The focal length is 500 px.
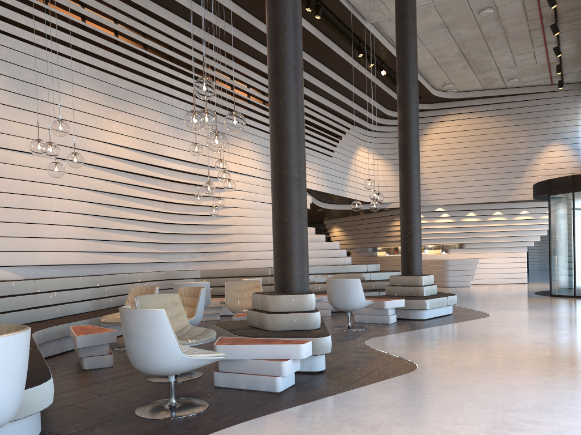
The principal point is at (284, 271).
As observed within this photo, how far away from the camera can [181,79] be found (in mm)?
8884

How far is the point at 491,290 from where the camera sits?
14.5 meters

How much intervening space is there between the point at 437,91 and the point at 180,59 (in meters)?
9.34

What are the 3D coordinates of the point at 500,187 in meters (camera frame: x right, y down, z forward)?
(6.81, -2.66, 15.78)

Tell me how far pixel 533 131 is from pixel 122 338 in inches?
551

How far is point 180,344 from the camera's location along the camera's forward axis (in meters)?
4.34

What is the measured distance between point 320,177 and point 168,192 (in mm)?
5587

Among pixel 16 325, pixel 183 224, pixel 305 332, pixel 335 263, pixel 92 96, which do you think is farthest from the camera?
pixel 335 263

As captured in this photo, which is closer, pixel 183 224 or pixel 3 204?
pixel 3 204

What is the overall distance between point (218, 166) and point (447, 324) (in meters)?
4.17

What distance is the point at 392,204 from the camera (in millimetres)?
16813

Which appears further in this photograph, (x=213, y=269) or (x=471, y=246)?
(x=471, y=246)

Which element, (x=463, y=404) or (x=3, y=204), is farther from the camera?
(x=3, y=204)

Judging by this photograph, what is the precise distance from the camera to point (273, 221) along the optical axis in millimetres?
5250

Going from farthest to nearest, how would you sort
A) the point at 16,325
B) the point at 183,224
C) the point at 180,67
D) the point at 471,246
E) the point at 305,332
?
1. the point at 471,246
2. the point at 183,224
3. the point at 180,67
4. the point at 305,332
5. the point at 16,325

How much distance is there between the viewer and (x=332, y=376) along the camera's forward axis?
4.51 metres

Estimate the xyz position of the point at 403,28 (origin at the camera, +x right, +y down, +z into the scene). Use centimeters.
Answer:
(211, -431, 886)

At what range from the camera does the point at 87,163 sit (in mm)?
7221

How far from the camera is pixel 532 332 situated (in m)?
6.63

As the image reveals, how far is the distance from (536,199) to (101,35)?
436 inches

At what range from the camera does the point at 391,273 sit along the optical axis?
430 inches

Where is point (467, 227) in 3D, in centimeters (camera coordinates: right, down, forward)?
(621, -150, 1698)

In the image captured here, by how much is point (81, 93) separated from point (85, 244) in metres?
2.13
